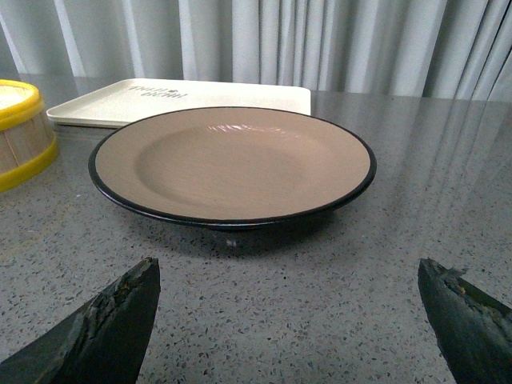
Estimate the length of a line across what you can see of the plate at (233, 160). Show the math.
Physical span ~ 20.0 cm
Edges: (89, 168), (376, 168)
Apparent span = 376 - 89 = 287 px
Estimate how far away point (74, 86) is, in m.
0.690
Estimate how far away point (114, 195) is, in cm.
18.8
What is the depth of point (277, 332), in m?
0.167
